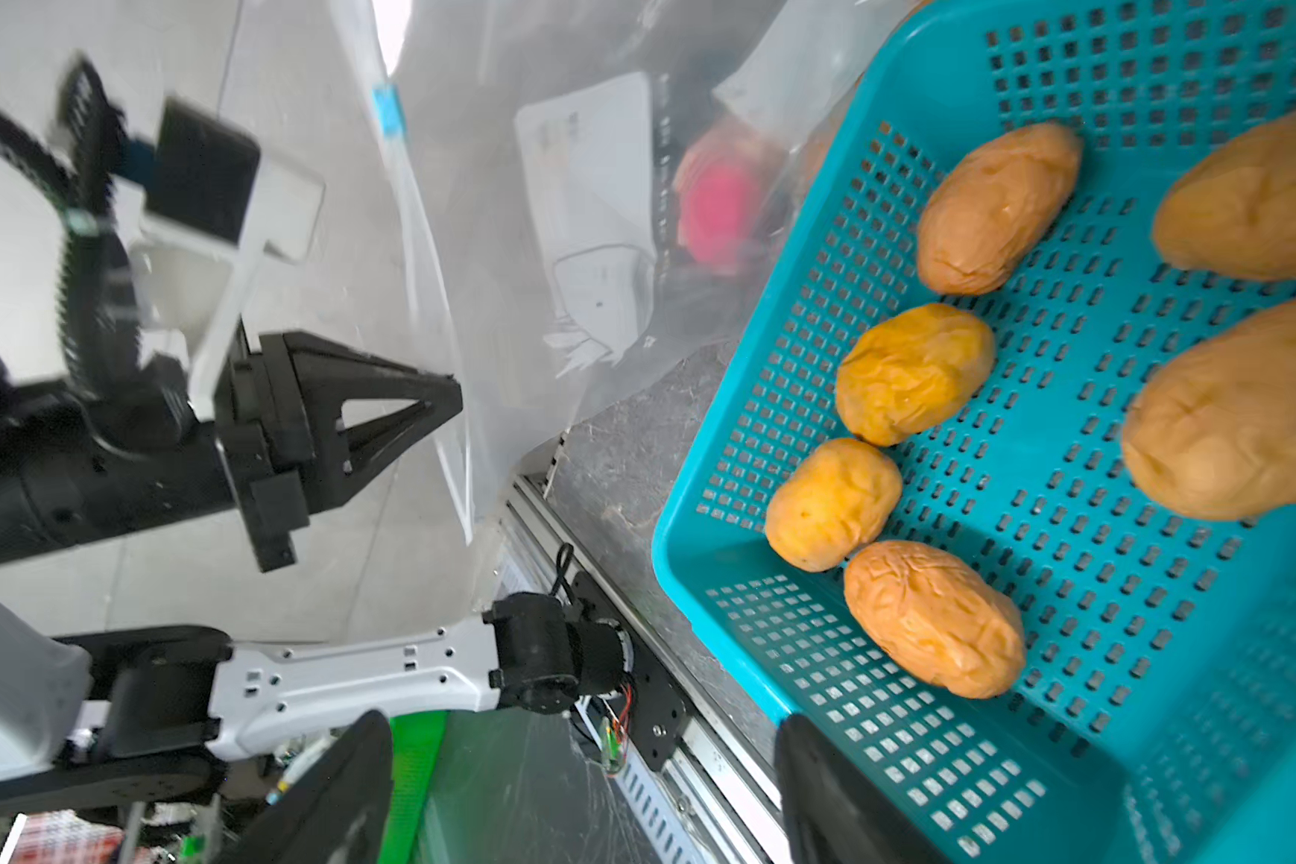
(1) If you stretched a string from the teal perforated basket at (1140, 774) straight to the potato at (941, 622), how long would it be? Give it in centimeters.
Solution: approx 8.8 cm
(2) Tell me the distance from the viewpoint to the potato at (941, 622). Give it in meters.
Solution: It's 0.253 m away.
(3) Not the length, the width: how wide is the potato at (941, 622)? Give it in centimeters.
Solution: 6.0 cm or so.
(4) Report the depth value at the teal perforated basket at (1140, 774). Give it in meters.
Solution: Depth: 0.219 m.
